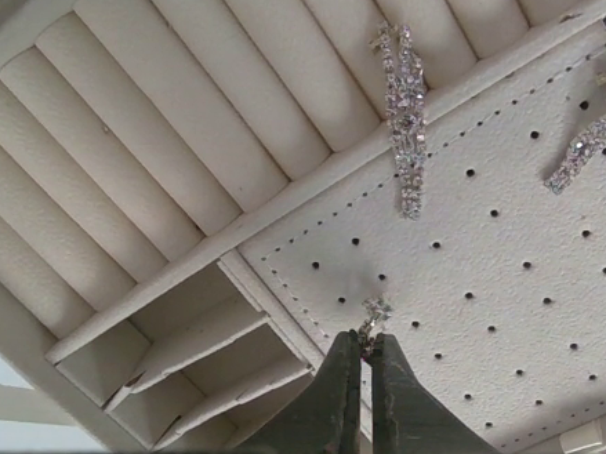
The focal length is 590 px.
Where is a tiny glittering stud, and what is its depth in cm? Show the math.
Position in the image: (394, 40)
Endpoints: (392, 27), (422, 199)
Apparent span = sqrt((422 - 392)^2 + (199 - 27)^2) = 175 px
Physical span ≈ 3.9 cm
Depth = focal length * physical span / apparent span = 590 * 3.9 / 175 = 13.1 cm
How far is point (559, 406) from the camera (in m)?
0.168
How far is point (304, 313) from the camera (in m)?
0.157
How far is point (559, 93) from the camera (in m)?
0.130
